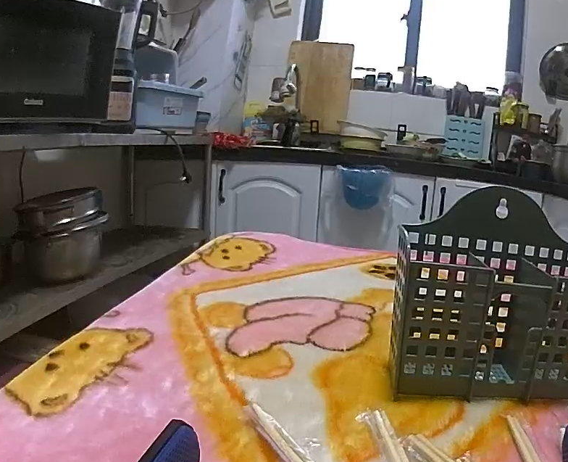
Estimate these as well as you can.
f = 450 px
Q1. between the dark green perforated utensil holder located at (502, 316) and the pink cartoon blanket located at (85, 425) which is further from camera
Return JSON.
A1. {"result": "dark green perforated utensil holder"}

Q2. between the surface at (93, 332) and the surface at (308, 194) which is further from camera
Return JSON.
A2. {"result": "surface at (308, 194)"}

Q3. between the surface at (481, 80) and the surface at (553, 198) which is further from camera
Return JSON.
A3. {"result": "surface at (481, 80)"}

